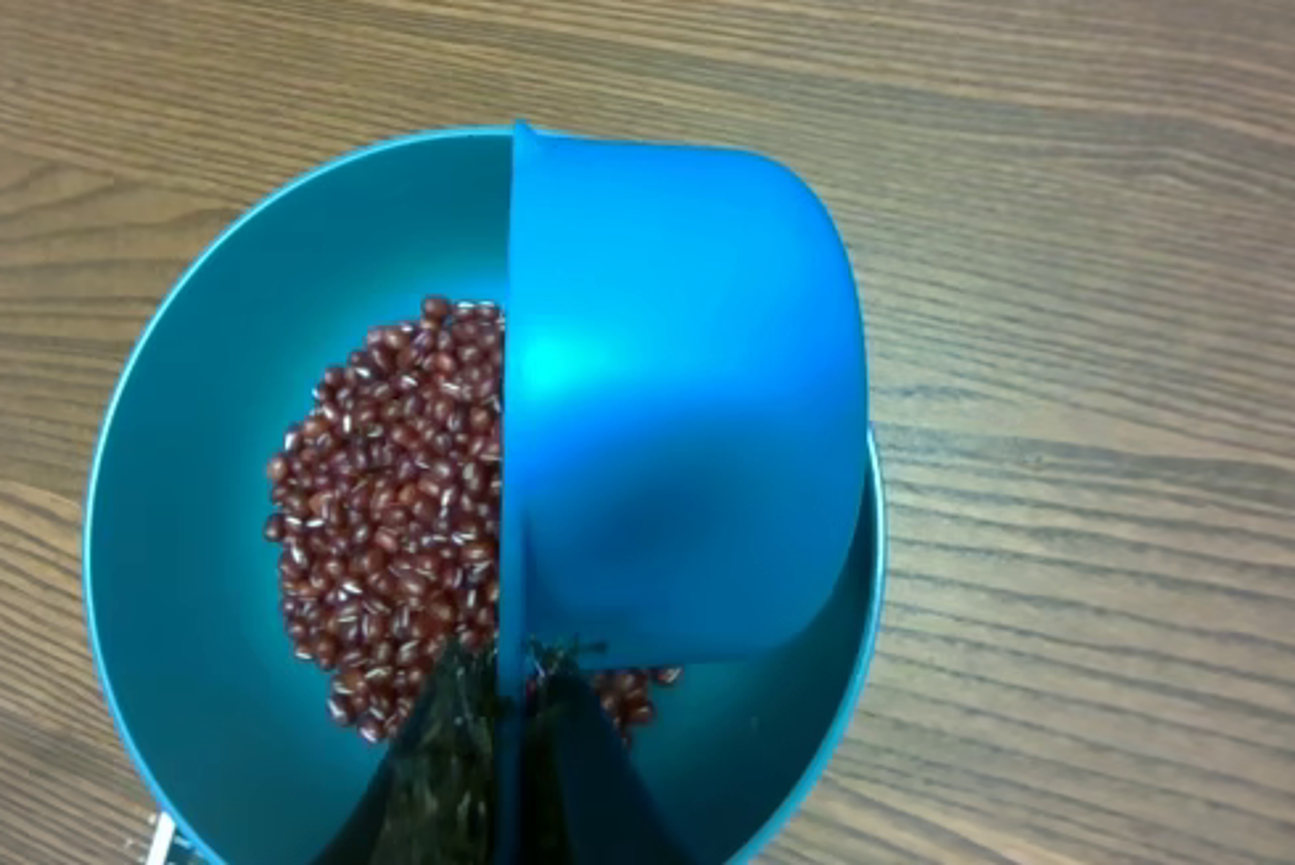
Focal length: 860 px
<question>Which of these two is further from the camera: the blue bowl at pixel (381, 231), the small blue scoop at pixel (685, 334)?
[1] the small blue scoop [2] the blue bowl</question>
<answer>[2] the blue bowl</answer>
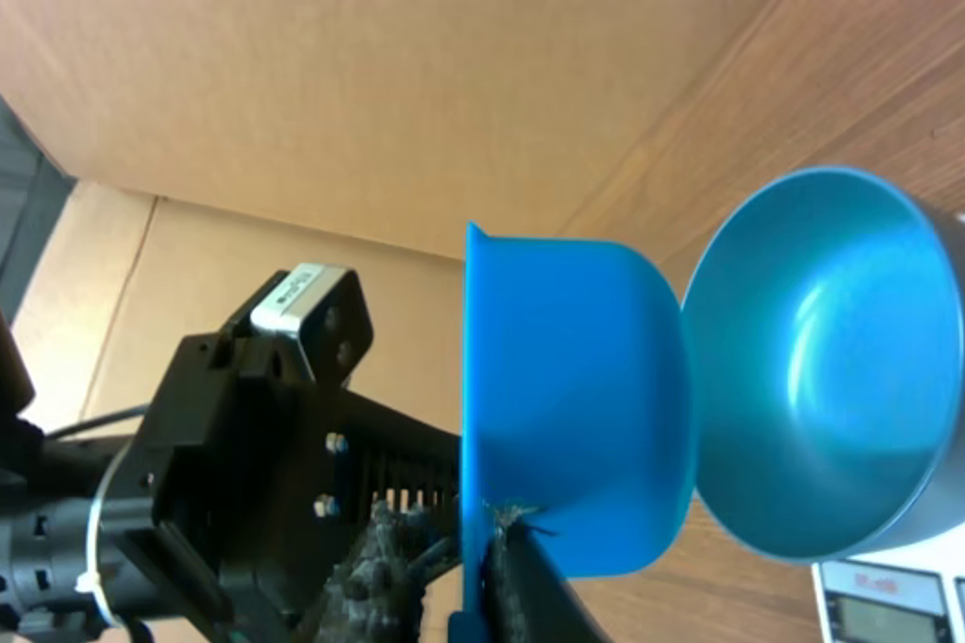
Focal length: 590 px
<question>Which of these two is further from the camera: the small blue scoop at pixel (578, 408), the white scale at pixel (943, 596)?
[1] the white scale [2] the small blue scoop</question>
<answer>[1] the white scale</answer>
